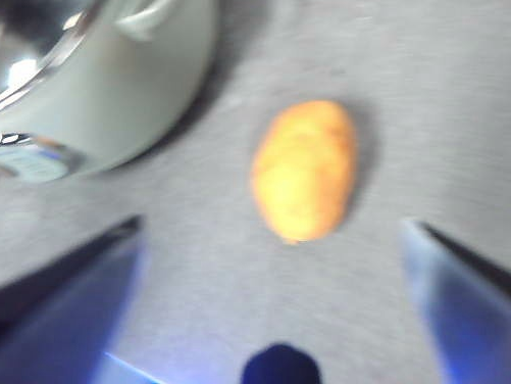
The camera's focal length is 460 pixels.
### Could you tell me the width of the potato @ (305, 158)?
approx. 6.8 cm

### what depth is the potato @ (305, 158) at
approx. 28.6 cm

